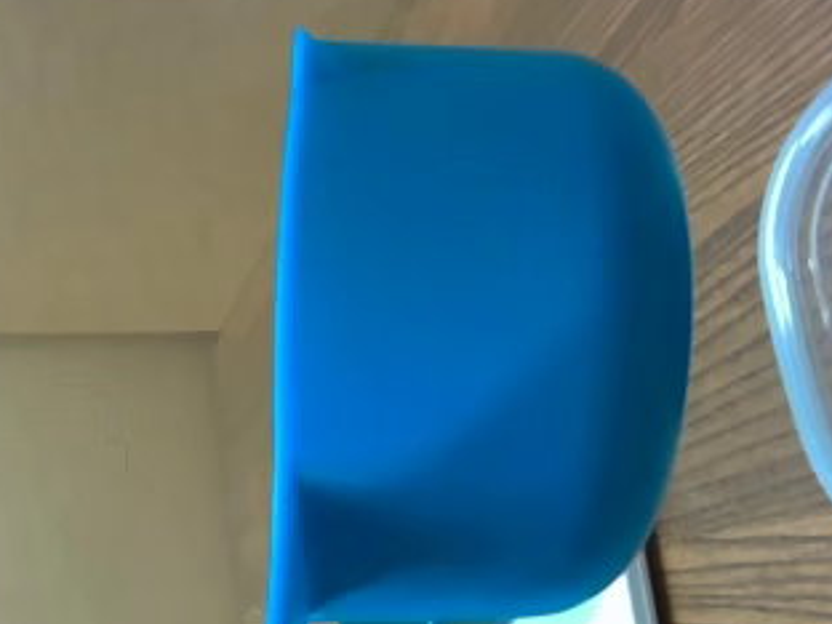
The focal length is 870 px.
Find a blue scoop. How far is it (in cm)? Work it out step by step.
Pixel: (484, 284)
Edge pixels: (277, 424), (676, 441)
Span in the image = sqrt((676 - 277)**2 + (441 - 424)**2) = 399 px
Actual span ~ 4.4 cm
Depth = focal length * actual span / span in the image = 870 * 4.4 / 399 = 9.6 cm
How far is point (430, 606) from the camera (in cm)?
9.8
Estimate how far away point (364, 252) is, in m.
0.088
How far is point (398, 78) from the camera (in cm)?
9.4
